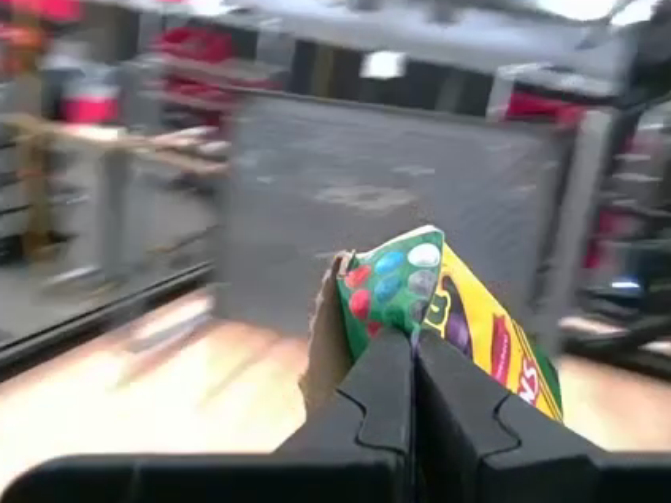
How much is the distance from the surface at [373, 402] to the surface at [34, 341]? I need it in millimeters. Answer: 407mm
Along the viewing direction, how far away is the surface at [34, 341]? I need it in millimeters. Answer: 400mm
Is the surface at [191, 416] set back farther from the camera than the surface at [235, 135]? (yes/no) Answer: no
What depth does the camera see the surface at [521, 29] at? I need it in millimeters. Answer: 4561mm
